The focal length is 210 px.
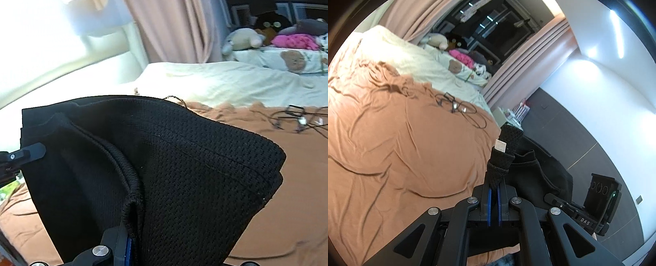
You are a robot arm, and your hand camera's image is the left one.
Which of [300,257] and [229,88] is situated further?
[229,88]

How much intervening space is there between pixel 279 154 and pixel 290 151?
610 millimetres

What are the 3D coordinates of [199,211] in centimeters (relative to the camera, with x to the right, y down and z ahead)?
(1.5, 3.1, 8.0)

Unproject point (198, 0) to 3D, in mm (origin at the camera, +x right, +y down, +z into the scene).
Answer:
(275, -996, 1336)

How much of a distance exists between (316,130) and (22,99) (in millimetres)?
1383

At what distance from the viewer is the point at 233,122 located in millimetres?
817

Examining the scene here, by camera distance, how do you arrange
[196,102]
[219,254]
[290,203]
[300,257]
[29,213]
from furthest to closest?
[196,102]
[29,213]
[290,203]
[300,257]
[219,254]

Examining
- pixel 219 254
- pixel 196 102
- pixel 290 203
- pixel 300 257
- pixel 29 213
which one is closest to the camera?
pixel 219 254

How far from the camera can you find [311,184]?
1.392ft

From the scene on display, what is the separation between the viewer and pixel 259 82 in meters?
1.14

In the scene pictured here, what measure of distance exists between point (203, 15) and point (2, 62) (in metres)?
1.37

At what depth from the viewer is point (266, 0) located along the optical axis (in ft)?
4.76

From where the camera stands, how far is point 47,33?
1125 millimetres

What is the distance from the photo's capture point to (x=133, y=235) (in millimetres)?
94

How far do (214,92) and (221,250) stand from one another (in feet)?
3.82

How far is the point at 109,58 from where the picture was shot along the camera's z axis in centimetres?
157.2

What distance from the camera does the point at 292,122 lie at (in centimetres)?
70.3

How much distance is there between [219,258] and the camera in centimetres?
6.7

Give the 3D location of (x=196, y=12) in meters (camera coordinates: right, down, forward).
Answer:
(0.267, -0.925, 1.410)

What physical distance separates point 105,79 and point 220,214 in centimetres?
155.3

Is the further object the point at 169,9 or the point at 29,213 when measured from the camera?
the point at 169,9

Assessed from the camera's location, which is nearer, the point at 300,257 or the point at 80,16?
the point at 300,257

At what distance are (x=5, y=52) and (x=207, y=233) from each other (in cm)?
133.0
